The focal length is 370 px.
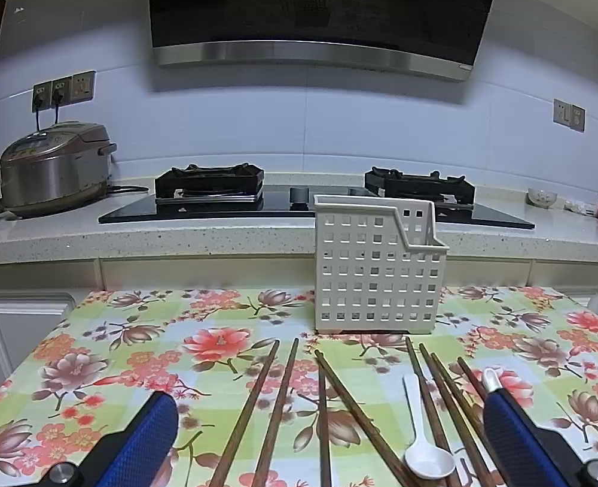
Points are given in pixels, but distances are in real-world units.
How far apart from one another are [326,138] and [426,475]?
0.999 meters

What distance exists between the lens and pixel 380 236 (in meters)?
0.380

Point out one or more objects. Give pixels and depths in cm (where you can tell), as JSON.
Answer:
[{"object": "gas hob", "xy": [278, 199]}, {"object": "floral tablecloth", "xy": [94, 352], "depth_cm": 35.5}, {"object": "rice cooker", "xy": [55, 175], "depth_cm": 70.1}, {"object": "white perforated basket", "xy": [378, 262], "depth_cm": 38.5}, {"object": "white spoon", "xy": [430, 462], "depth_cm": 20.5}, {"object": "stone counter", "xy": [213, 241], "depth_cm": 50.7}]

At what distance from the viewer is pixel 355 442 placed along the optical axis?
23.9 cm

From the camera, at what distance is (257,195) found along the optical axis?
75.0 centimetres

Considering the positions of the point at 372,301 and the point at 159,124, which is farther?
the point at 159,124

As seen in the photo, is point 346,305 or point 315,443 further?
point 346,305

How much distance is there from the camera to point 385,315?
405 mm

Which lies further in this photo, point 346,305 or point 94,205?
point 94,205

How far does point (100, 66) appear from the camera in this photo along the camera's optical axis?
965 millimetres

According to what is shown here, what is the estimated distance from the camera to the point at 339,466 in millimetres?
216

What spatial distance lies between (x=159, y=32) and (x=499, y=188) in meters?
1.162

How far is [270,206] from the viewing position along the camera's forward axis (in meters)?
0.655

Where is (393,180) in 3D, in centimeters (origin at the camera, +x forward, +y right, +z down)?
(73.3, 19.2, -13.3)

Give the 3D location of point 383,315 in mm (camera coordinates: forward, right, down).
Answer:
(405, 96, 82)

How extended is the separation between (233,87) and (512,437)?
1.104 metres

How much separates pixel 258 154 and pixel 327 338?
785 millimetres

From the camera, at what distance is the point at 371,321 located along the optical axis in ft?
1.326
